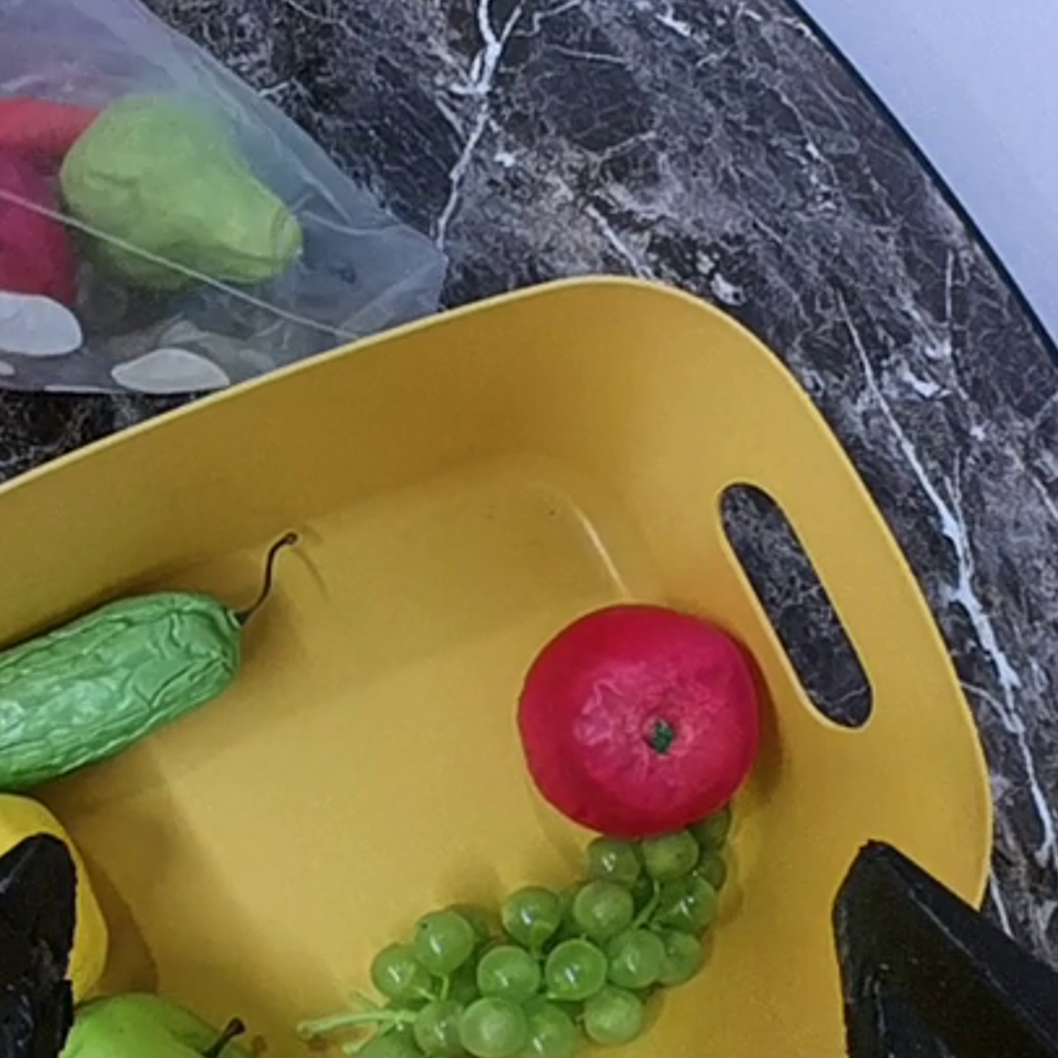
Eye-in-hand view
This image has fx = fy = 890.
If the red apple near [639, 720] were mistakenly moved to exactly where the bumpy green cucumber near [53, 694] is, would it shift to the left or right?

Left.

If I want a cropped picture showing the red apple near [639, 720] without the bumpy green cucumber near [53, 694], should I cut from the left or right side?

Left.

